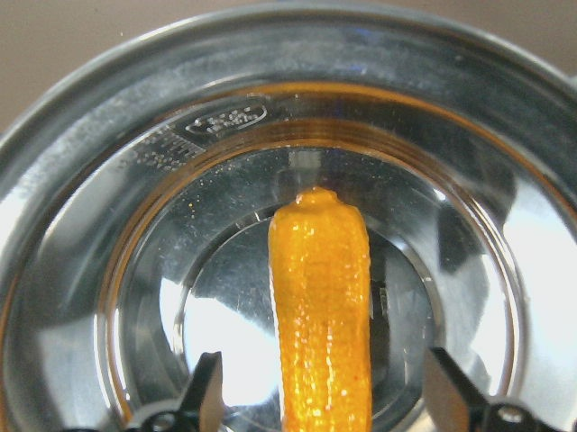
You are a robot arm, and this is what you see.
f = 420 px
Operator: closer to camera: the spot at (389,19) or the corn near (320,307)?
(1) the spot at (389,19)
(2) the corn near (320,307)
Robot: (1)
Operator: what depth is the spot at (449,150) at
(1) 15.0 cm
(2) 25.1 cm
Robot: (1)
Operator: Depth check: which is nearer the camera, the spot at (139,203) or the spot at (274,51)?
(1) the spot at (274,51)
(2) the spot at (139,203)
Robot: (1)
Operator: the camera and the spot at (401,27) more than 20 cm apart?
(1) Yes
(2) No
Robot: (2)
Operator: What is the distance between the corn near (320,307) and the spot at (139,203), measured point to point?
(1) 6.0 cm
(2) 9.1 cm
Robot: (2)
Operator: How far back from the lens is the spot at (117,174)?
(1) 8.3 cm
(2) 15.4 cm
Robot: (2)
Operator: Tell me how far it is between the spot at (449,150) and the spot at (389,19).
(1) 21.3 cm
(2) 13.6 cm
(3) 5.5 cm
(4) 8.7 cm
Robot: (3)
